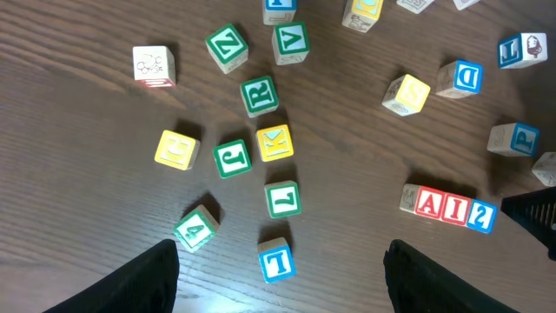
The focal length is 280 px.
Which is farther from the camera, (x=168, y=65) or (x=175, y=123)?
(x=175, y=123)

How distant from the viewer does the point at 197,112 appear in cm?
28.9

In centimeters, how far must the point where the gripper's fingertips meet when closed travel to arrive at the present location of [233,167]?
17.4

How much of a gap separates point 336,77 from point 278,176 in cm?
12.5

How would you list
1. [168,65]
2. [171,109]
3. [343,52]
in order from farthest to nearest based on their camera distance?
[343,52] > [171,109] > [168,65]

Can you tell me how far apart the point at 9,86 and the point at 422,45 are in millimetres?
429

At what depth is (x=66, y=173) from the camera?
0.273 metres

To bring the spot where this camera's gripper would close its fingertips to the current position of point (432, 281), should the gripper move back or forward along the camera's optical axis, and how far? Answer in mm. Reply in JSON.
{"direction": "back", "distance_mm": 28}

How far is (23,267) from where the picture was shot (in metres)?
0.267

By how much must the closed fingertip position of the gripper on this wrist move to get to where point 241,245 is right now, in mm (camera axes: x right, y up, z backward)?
(-38, -58, -197)

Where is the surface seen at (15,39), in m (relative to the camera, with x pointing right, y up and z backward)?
(-0.255, 0.113, -0.269)

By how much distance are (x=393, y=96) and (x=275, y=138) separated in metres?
0.131

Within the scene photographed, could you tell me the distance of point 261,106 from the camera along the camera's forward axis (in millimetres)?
266

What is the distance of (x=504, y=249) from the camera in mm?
328

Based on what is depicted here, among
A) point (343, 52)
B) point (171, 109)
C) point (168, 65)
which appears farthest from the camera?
point (343, 52)

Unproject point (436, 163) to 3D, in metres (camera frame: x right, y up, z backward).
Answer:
(0.178, -0.007, -0.319)

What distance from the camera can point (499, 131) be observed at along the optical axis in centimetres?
31.7

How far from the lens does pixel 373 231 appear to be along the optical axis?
31.0 centimetres

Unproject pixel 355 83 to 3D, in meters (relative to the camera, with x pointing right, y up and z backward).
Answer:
(0.083, 0.080, -0.309)

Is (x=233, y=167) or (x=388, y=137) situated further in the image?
(x=388, y=137)

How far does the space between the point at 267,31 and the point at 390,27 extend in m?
0.139

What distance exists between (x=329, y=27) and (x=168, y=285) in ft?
0.975

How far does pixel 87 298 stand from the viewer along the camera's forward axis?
61 mm

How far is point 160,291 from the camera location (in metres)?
0.085

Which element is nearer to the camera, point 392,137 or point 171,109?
point 171,109

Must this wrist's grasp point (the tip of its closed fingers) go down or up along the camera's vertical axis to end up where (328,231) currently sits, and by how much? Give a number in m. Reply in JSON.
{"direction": "down", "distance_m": 0.047}

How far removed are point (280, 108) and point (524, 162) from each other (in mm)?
299
